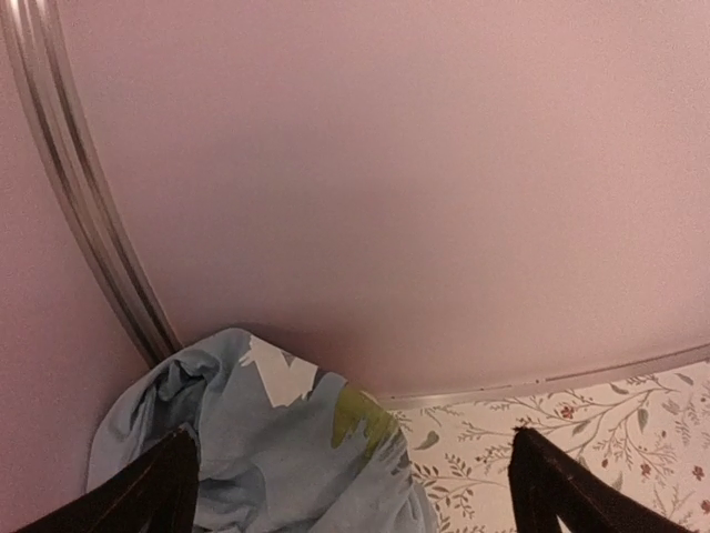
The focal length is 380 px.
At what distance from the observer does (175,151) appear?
0.24 metres

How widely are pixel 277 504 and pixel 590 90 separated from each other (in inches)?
14.20

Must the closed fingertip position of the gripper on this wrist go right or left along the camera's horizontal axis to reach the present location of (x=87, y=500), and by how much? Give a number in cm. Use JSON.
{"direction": "left", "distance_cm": 5.4}

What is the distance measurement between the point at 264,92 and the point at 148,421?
26.4 centimetres

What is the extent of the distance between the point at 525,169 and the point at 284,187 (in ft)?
0.55

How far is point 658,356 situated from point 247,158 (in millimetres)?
505

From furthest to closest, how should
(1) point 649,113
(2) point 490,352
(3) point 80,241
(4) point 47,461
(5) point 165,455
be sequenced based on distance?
1. (2) point 490,352
2. (3) point 80,241
3. (1) point 649,113
4. (4) point 47,461
5. (5) point 165,455

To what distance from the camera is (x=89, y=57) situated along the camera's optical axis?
0.636 ft

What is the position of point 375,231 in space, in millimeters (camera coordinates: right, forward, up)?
(17, 274, 22)

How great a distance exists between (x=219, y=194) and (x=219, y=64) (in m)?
0.09

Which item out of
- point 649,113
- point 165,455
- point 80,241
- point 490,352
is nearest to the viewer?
point 165,455

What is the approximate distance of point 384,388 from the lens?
382 millimetres

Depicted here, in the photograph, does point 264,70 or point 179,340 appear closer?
point 264,70

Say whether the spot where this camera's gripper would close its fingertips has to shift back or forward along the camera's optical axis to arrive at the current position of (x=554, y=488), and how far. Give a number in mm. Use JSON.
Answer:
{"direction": "back", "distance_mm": 27}

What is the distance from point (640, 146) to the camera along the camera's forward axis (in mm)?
221

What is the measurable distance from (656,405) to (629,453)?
77mm

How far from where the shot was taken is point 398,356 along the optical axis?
0.35m

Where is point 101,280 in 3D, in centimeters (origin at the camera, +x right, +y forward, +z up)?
(-21.5, 27.6, -1.6)

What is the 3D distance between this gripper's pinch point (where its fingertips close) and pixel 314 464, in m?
0.16

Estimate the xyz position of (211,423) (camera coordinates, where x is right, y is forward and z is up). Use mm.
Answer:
(-105, 253, -121)

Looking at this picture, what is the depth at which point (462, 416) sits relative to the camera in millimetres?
352

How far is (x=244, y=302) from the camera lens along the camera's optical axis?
0.32 m

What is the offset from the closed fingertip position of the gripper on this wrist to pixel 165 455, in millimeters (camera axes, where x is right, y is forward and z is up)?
(-45, -18, 5)

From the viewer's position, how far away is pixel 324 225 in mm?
272

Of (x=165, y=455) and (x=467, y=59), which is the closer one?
(x=165, y=455)

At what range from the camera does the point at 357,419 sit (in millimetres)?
220

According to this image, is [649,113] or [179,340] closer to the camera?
[649,113]
